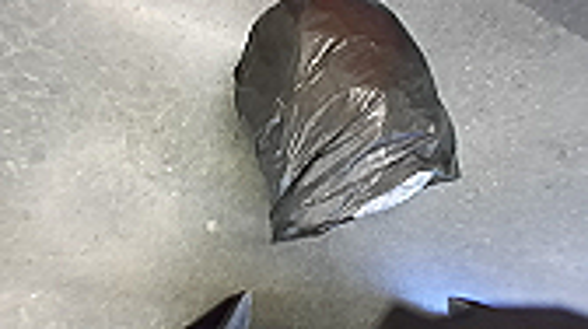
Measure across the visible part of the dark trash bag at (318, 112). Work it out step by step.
True size ≈ 22.3 cm
Edges: (254, 131), (432, 79)
Size in the image = √((432 - 254)² + (131 - 79)²) = 185 px
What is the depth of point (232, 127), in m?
0.521
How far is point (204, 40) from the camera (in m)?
0.503
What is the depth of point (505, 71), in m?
0.701
